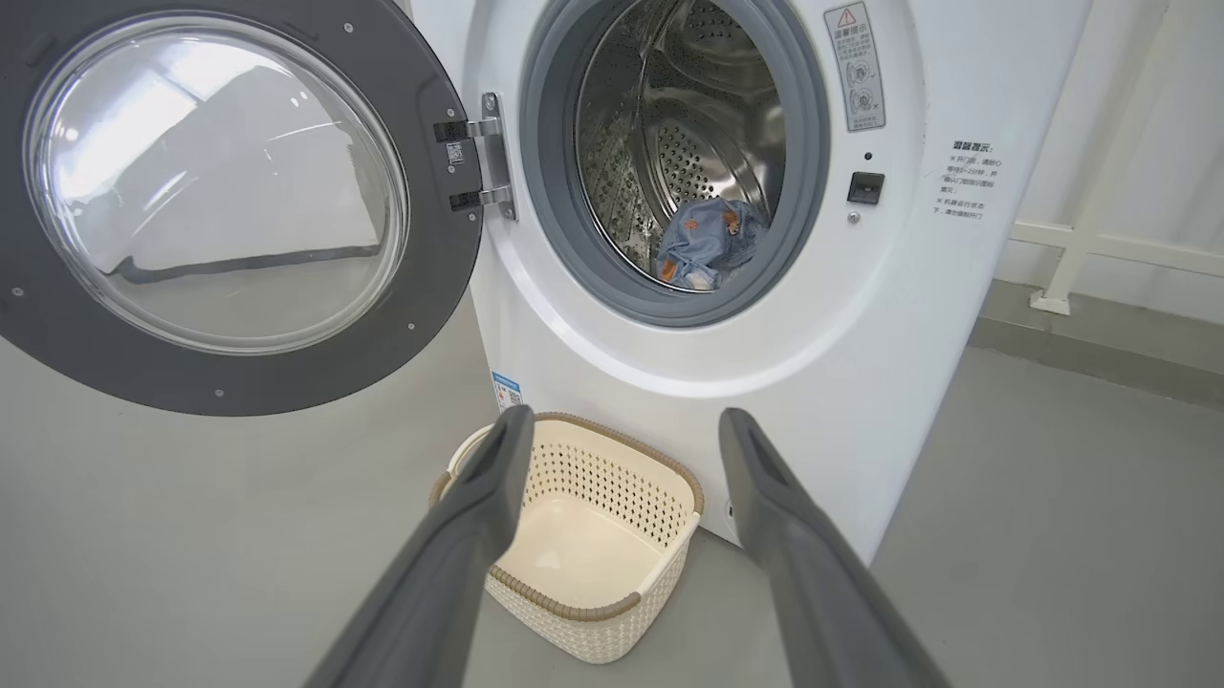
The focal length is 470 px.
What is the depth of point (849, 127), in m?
0.337
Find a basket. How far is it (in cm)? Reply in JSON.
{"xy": [584, 576], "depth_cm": 58.2}
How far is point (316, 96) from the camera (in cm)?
40.6
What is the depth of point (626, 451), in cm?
60.1
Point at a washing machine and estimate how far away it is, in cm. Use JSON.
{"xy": [299, 163], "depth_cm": 42.4}
